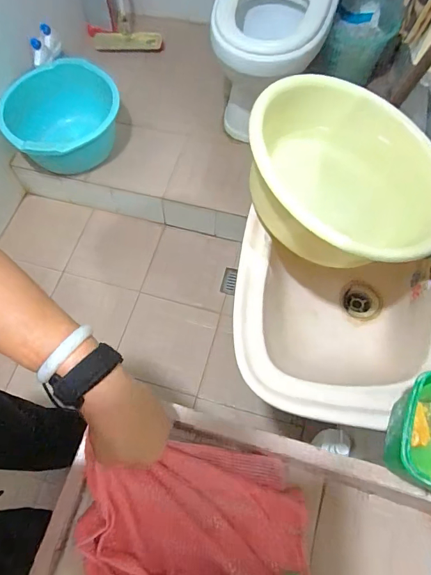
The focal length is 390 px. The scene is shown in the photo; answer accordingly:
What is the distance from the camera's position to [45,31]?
1.374 meters

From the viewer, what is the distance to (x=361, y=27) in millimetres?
1461

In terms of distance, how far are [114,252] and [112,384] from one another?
115.9 cm

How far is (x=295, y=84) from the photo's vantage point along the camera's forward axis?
0.596 m

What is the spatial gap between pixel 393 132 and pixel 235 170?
836 mm

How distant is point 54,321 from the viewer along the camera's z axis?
1.080 ft

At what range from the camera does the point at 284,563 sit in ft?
1.556

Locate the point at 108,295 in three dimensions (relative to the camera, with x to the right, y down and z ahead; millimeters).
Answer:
(-382, 28, 1357)

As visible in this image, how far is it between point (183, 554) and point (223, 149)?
133.5 cm

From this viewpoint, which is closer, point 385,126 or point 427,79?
point 385,126

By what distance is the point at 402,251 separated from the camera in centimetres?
50.2

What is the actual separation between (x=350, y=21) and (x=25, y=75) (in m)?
1.148

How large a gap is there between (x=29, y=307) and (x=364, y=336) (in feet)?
1.698

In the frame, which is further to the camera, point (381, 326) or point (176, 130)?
point (176, 130)

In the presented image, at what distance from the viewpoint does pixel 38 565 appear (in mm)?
393

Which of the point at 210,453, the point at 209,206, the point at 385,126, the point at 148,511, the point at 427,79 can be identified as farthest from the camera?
the point at 209,206

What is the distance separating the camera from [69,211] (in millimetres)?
1474

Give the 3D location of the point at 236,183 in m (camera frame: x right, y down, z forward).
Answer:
(0.071, -0.366, 1.404)

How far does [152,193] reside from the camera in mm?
1407

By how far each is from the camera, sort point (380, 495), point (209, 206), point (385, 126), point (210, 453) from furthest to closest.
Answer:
point (209, 206) → point (385, 126) → point (380, 495) → point (210, 453)

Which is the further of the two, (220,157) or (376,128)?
(220,157)

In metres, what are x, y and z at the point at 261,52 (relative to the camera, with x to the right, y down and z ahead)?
(0.126, -0.660, 1.139)

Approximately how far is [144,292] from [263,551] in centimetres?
100.9
